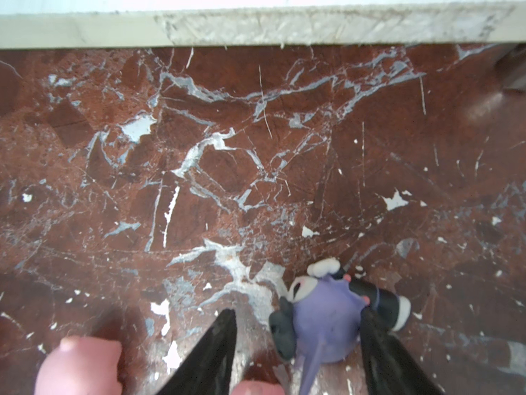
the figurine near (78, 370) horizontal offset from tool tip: 9.7 centimetres to the left
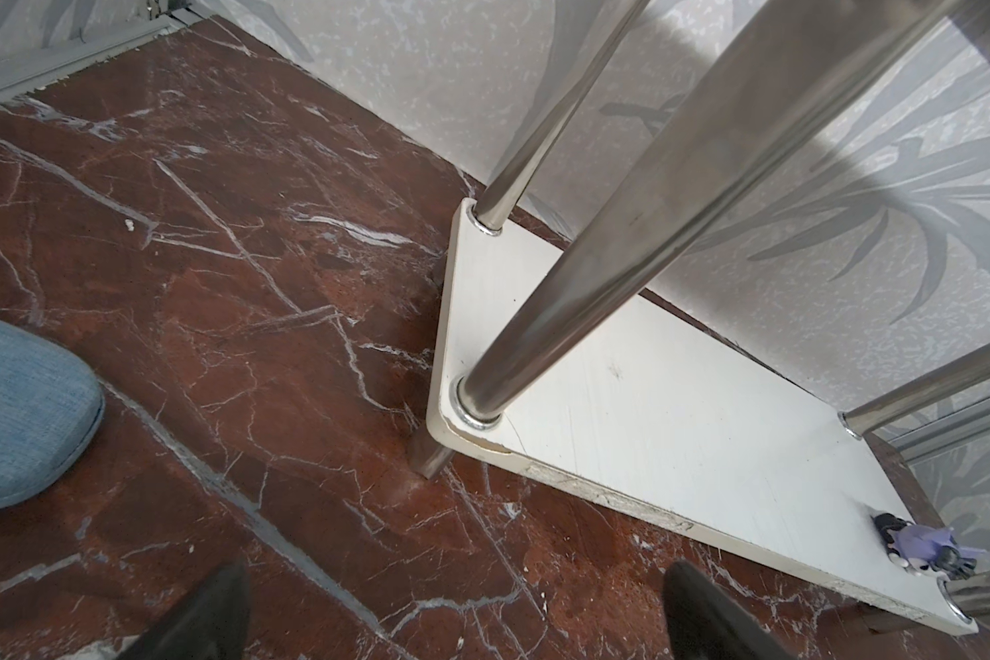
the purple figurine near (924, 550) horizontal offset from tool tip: 35.5 centimetres to the right
